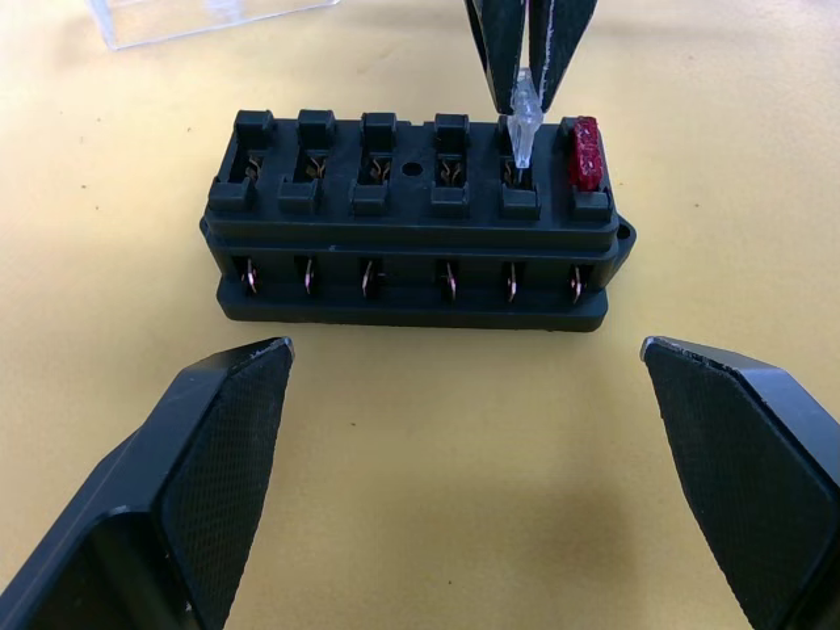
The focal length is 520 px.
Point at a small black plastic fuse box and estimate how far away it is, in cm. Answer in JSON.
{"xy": [383, 219], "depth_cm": 11.7}
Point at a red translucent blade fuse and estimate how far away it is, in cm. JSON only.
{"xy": [587, 160], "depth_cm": 11.7}
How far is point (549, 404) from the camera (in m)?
0.118
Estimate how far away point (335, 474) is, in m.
0.109
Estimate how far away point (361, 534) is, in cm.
10.3
